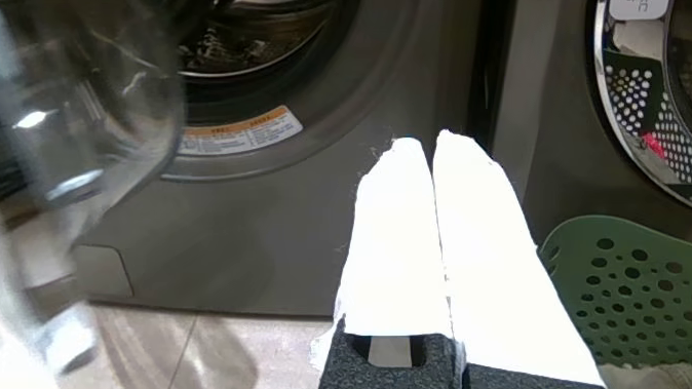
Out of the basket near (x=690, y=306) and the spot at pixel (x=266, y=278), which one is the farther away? The spot at pixel (x=266, y=278).
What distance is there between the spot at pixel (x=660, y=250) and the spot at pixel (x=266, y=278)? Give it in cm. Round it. 53 centimeters.
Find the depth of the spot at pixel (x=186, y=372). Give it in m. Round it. 0.99 meters.
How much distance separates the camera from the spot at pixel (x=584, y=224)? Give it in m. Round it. 0.77 meters.
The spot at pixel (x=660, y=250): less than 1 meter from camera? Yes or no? Yes.
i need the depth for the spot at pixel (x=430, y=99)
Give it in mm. 764 millimeters.
